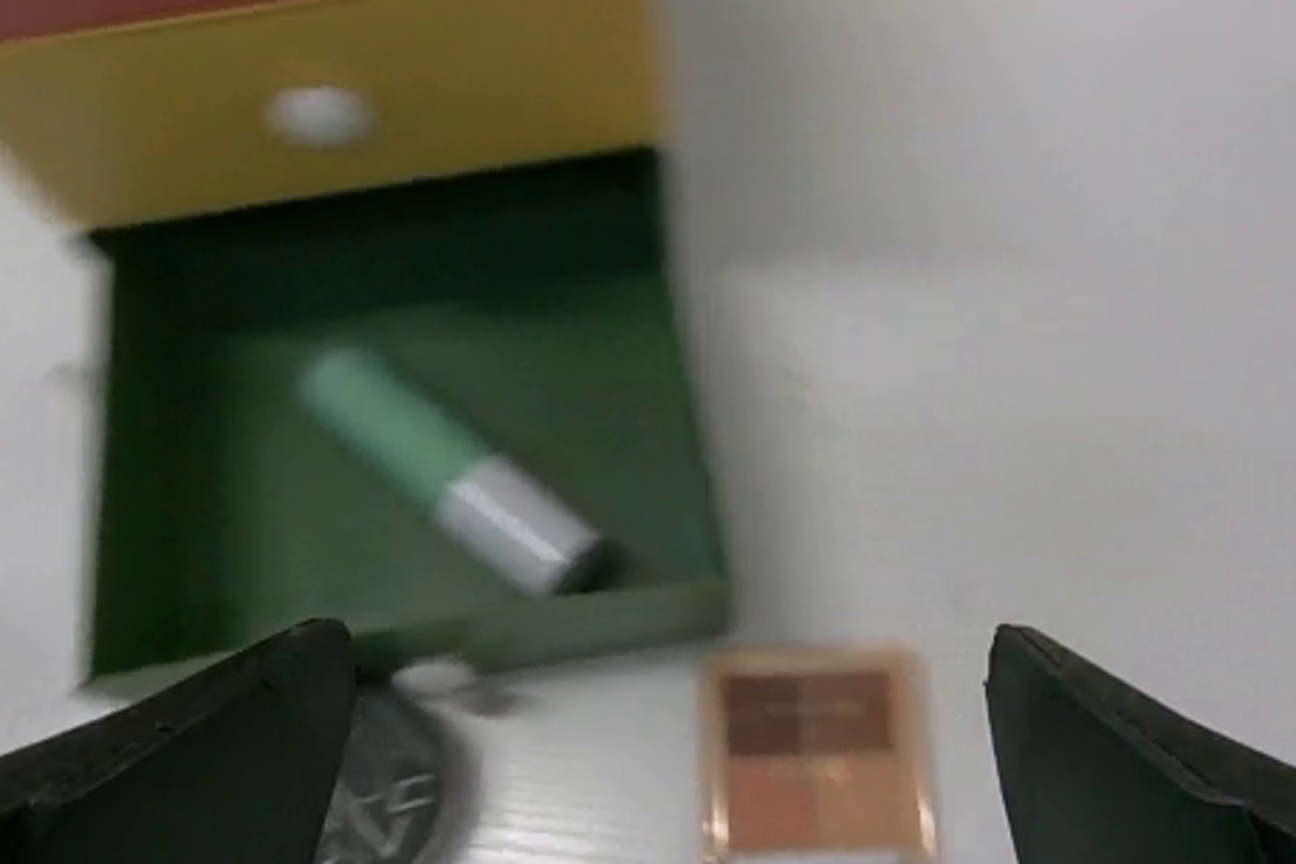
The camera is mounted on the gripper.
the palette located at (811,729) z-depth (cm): 34.1
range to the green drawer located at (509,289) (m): 0.406
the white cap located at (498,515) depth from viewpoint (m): 0.341
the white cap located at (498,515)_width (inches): 1.1
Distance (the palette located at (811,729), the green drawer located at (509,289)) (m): 0.192
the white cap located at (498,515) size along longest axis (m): 0.049
